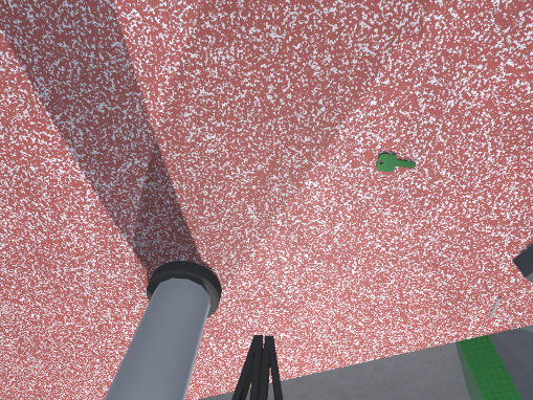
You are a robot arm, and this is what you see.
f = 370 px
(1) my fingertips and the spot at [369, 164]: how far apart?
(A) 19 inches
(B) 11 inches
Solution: (B)
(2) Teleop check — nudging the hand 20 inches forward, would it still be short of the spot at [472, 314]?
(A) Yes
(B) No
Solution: (B)
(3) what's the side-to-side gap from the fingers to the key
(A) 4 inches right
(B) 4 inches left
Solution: (A)
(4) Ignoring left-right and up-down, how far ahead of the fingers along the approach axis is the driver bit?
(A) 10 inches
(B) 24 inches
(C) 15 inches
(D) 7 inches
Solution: (A)
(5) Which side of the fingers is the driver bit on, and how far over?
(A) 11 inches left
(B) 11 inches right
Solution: (B)
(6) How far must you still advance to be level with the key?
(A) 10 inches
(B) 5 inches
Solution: (A)
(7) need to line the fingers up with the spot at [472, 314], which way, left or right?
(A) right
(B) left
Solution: (A)
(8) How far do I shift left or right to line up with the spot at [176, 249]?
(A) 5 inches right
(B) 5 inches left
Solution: (B)
